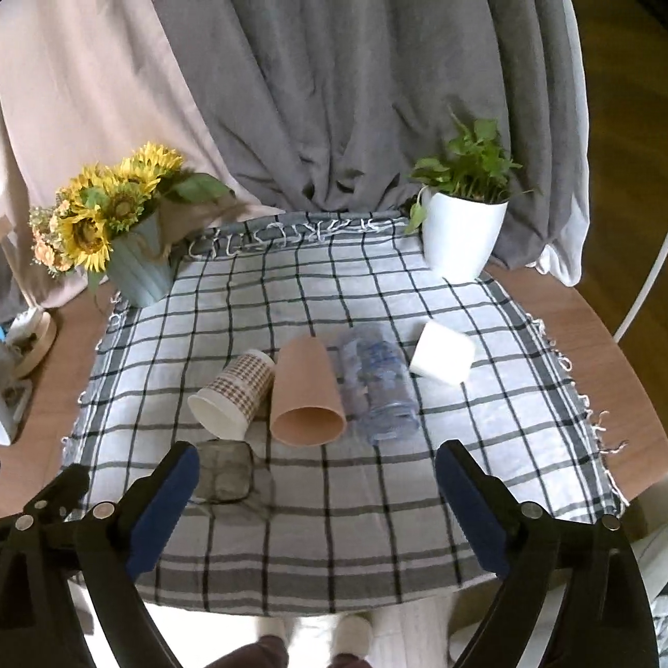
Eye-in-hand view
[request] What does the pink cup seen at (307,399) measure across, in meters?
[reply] 0.067m
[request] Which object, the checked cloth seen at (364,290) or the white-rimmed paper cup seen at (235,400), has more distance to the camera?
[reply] the checked cloth
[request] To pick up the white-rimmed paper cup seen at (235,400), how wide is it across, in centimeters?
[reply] 5.8cm
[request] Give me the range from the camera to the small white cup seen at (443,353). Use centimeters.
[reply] 32.9cm
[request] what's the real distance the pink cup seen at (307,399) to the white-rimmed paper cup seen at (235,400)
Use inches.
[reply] 3.0in
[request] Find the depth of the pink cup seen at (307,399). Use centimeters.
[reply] 28.9cm
